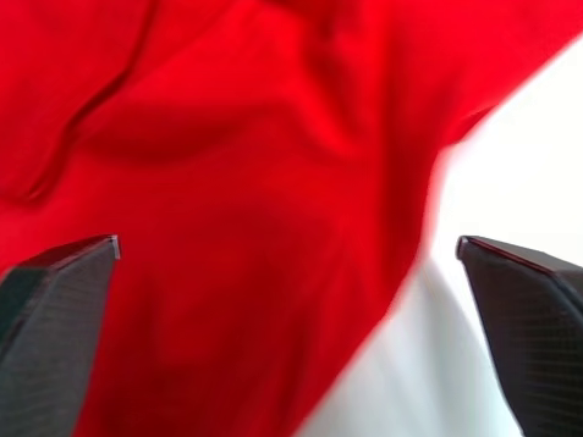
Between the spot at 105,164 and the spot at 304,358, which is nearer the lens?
The spot at 304,358

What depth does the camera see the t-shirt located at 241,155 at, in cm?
Approx. 14.7 centimeters

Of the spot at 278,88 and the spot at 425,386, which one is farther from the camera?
The spot at 278,88

